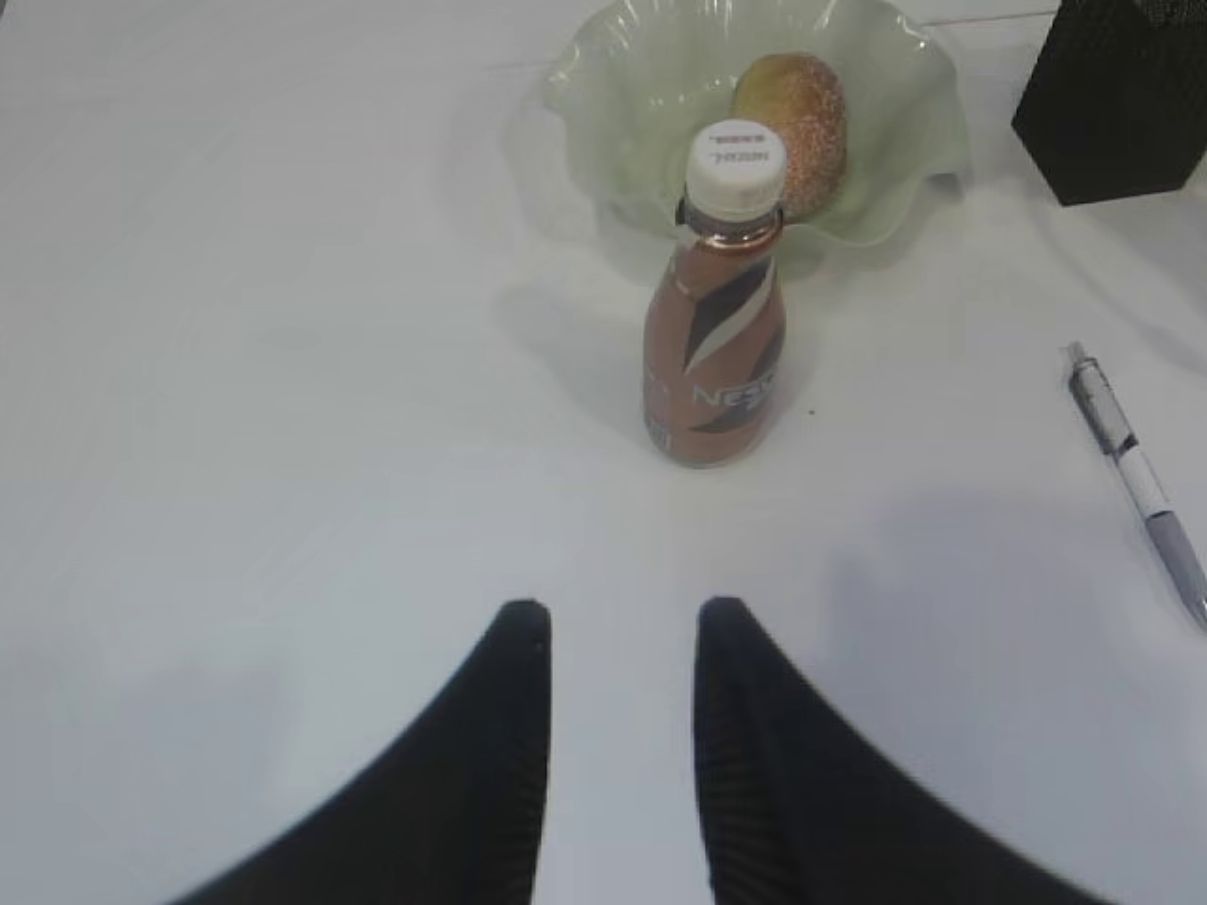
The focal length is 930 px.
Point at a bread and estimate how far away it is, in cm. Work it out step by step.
Position in the image: (793, 104)
Opposite edges: (761, 58), (838, 188)
Apparent size = sqrt((838 - 761)**2 + (188 - 58)**2) = 151 px
Actual size ~ 7.9 cm
Depth = focal length * actual size / apparent size = 930 * 7.9 / 151 = 48.7 cm
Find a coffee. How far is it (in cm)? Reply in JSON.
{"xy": [717, 340], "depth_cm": 35.1}
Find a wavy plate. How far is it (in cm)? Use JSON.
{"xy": [642, 78], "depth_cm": 54.2}
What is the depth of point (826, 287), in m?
0.486
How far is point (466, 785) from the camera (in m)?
0.077
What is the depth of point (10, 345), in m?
0.477
